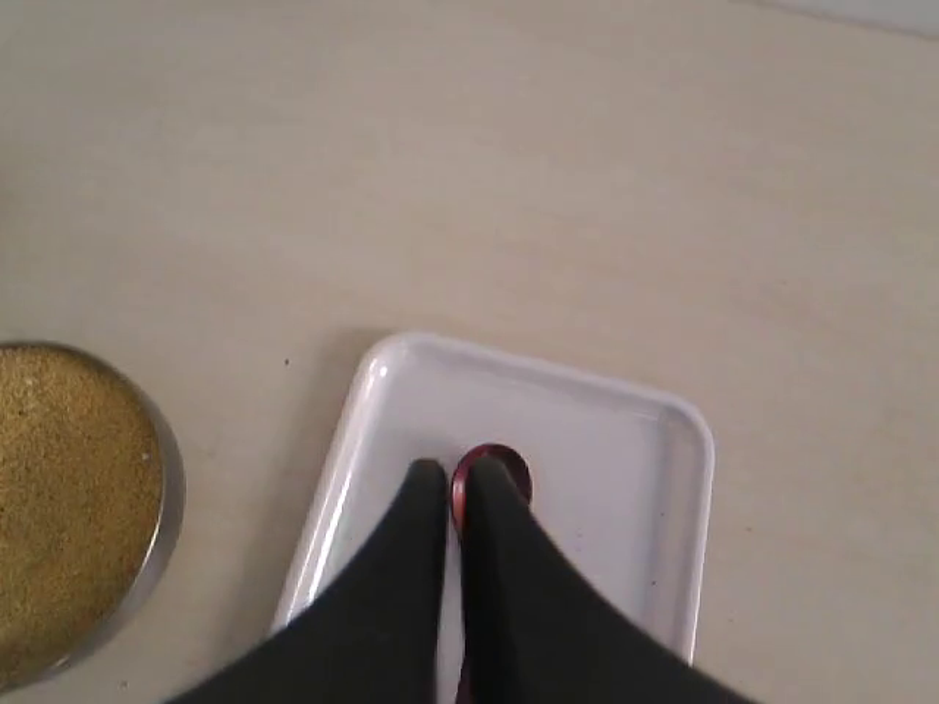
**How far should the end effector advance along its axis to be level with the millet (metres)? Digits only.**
0.186

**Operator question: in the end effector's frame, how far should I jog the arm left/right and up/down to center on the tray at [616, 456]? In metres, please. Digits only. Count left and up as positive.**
[-0.086, -0.137]

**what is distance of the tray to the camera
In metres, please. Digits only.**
0.399

